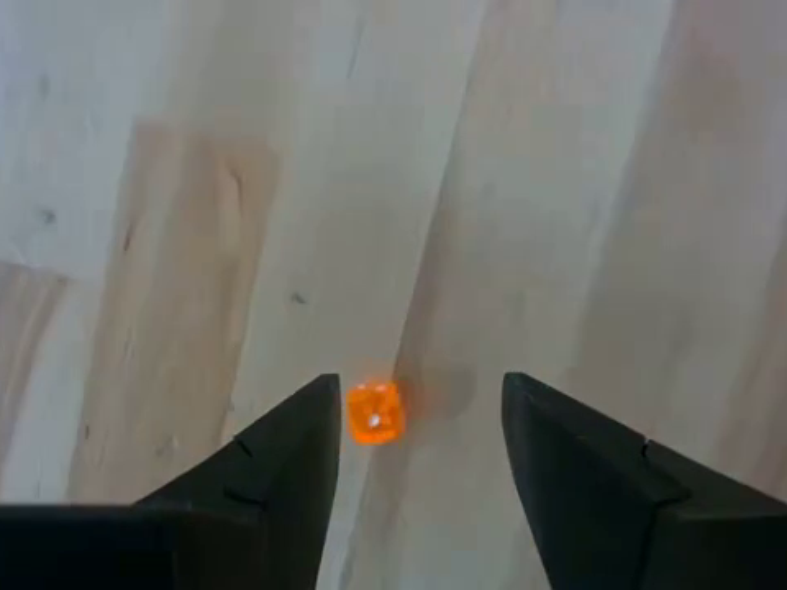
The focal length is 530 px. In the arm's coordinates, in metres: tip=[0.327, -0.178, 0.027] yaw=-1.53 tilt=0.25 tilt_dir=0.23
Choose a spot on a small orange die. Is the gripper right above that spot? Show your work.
Small orange die: pixel (374, 399)
Spot straight below the gripper: (420, 354)
Gap right in the picture: about -0.011 m
Gap up in the picture: about -0.012 m
Picture right, in the arm's axes = (cos(yaw), sin(yaw)) = (cos(-1.53), sin(-1.53)) = (0.041, -0.999)
Picture up, in the arm's axes = (-sin(yaw), cos(yaw)) = (0.999, 0.041)
Move = gap right * picture right + gap up * picture up = -0.011 * (0.041, -0.999) + (-0.012) * (0.999, 0.041) = (-0.012, 0.010) m
Target = tip + move = (0.327, -0.178) + (-0.012, 0.010) = (0.315, -0.168) m
Distance to move = sqrt((-0.012)^2 + 0.010^2) = 0.016 m
Lined up (within 0.02 m)? 0.016 < 0.02, so yes
